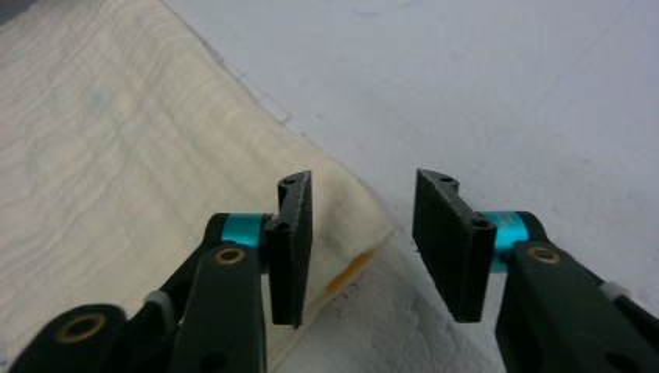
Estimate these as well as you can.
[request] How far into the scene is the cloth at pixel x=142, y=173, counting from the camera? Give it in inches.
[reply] 6.2
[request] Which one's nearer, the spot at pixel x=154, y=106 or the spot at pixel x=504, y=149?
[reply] spot at pixel x=504, y=149
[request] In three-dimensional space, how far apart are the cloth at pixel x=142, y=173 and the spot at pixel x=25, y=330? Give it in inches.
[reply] 3.0
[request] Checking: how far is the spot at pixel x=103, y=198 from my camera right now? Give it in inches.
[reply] 6.2
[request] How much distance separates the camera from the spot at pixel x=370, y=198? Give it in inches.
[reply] 4.9
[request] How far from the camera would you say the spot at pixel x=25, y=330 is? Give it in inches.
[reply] 5.4
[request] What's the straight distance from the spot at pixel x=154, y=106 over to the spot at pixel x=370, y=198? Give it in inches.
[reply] 4.9
